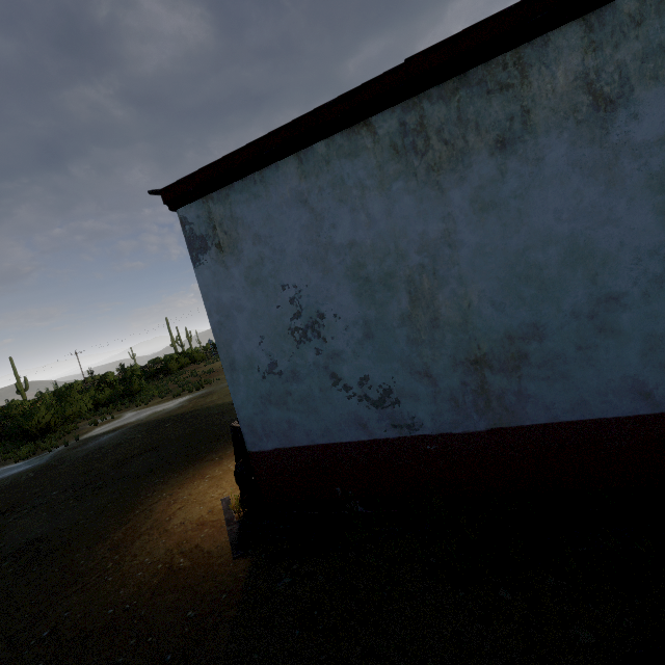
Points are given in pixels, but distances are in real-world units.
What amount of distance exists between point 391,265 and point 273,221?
1.39 meters

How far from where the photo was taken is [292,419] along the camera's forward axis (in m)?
4.01

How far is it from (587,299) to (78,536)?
7.68 m

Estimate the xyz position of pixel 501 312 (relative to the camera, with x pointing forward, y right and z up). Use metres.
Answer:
(3.03, 1.54, 0.18)

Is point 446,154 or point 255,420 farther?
point 255,420

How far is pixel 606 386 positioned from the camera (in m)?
2.85

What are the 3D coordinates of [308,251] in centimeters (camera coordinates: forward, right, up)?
(358, -26, 87)

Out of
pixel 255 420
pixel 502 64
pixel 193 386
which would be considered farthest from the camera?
pixel 193 386

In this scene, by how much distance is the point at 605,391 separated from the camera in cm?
286

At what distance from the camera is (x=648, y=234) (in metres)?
2.58

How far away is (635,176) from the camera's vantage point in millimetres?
2553

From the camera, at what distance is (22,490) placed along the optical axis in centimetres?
954

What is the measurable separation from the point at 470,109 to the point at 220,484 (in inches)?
241

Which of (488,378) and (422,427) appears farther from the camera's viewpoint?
(422,427)

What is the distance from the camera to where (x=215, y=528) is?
436 centimetres

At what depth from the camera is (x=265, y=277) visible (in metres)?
3.81

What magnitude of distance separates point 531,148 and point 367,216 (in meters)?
1.46

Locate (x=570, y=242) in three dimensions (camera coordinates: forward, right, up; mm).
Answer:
(2764, 1982, 747)

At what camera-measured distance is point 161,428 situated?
12.5 metres

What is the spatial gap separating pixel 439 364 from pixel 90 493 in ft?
27.6

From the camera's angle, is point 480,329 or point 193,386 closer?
point 480,329

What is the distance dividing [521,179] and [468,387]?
1897 millimetres

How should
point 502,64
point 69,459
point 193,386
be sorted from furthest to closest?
point 193,386 → point 69,459 → point 502,64
